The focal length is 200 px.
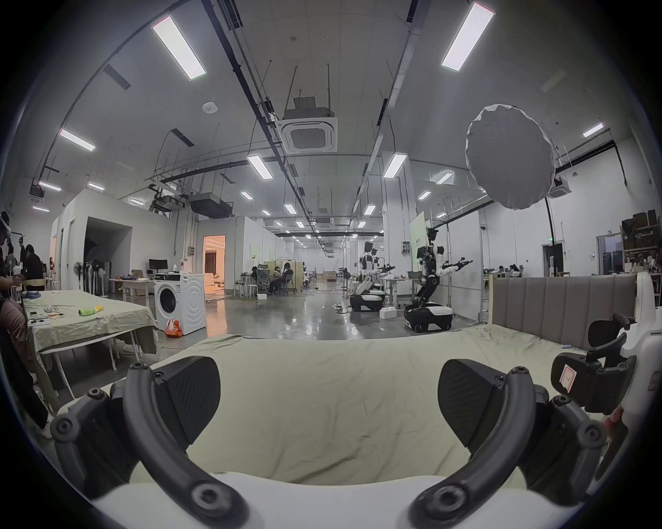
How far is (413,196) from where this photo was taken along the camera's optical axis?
6.342 m

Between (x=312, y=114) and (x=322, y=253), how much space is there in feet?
20.966

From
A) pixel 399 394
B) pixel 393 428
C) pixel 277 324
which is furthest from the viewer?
pixel 277 324

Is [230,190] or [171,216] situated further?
[230,190]

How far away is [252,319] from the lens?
3.522 metres

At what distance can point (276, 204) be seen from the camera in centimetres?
924.6

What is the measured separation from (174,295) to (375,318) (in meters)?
3.372

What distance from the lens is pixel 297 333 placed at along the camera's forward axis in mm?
2784

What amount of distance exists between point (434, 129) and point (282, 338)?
22.609ft

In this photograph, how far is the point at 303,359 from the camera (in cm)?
84.0

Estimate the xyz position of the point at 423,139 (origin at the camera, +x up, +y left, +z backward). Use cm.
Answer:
(424.3, -311.6, -524.4)

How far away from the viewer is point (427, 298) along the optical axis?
2691 millimetres

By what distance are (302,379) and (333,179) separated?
8.871m

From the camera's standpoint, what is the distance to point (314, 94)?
377.2cm

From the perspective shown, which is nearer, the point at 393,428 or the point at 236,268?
the point at 393,428

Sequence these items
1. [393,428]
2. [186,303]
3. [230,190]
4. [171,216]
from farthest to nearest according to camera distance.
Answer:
[230,190]
[171,216]
[186,303]
[393,428]

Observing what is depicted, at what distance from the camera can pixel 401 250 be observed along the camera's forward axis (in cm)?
633.7

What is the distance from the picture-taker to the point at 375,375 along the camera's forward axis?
672mm

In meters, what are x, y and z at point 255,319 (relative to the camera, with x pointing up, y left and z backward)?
(-1.064, 1.487, -3.579)

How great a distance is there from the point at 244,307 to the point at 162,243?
472.7cm

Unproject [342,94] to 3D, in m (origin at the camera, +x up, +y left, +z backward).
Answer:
(4.344, -0.302, -3.738)

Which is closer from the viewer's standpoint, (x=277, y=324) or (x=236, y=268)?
(x=277, y=324)

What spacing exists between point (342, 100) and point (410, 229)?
12.882 feet
